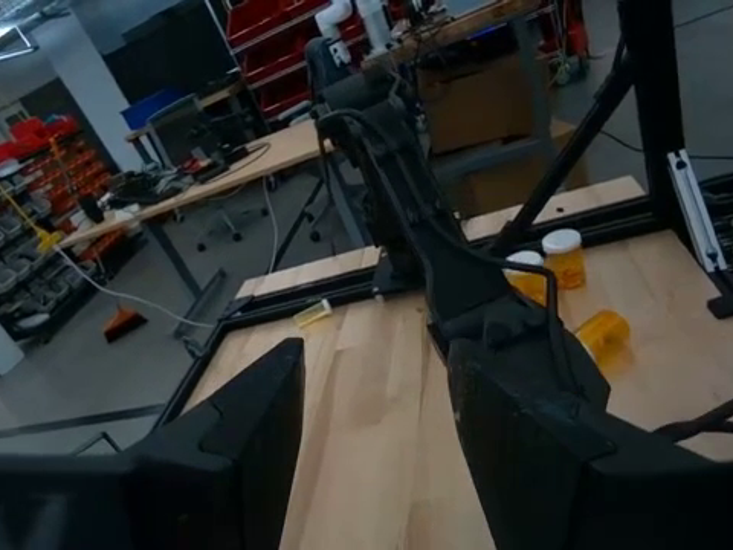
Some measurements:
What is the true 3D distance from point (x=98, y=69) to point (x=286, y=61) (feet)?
It comes to 7.8 ft.
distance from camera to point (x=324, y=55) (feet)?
About 8.9 ft from the camera.
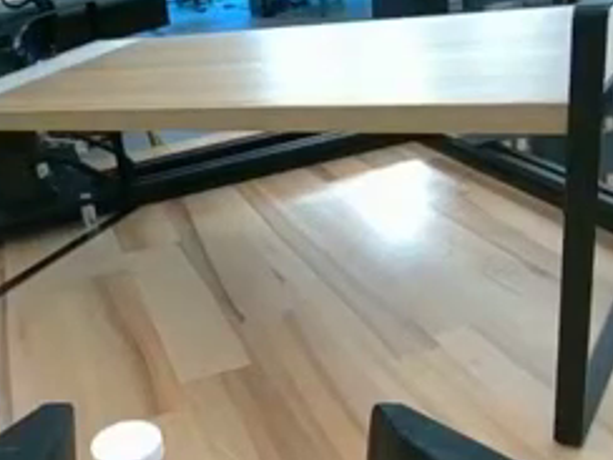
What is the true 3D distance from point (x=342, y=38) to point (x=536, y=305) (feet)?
It comes to 0.6 ft.
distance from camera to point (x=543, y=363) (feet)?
About 1.4 ft from the camera.
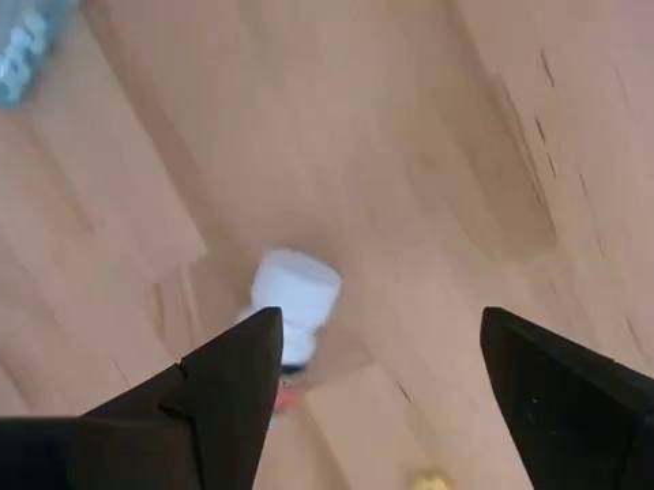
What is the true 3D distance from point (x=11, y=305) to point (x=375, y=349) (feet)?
It comes to 0.6 ft.
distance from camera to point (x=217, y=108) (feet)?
About 0.6 ft from the camera.
